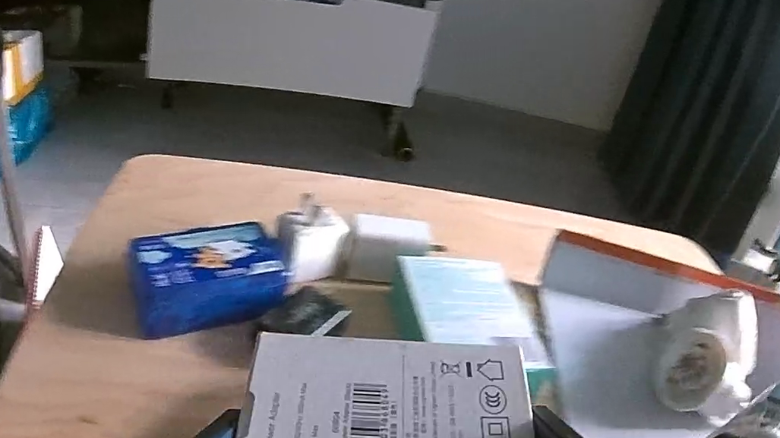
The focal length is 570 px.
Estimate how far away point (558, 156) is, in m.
1.592
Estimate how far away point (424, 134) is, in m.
1.488
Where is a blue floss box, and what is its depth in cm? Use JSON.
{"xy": [206, 276], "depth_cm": 29.3}
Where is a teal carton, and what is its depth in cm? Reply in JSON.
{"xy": [443, 300], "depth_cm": 32.0}
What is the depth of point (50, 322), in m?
0.280
